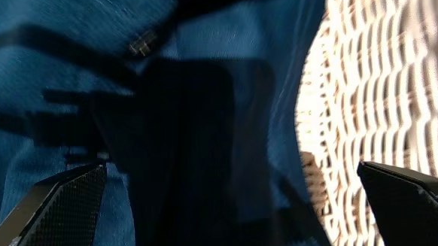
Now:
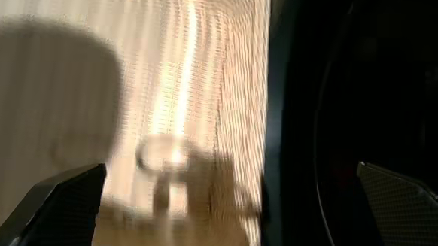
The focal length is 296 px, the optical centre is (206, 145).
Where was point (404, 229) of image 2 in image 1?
on the gripper
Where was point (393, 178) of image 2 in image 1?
on the gripper
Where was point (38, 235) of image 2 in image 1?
on the gripper
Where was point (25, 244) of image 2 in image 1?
on the gripper
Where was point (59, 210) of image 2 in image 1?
on the gripper
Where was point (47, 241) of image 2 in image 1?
on the gripper
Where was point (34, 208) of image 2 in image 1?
on the gripper
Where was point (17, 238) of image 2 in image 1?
on the gripper
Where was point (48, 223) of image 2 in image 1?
on the gripper
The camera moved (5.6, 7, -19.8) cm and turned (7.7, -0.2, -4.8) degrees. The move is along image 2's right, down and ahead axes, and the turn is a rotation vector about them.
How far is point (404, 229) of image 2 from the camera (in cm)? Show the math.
Match in image 1: it moves with the camera, so can't triangulate
Estimated depth ≈ 8.4 cm
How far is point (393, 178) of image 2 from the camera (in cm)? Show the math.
Match in image 1: it moves with the camera, so can't triangulate
Estimated depth ≈ 8.8 cm
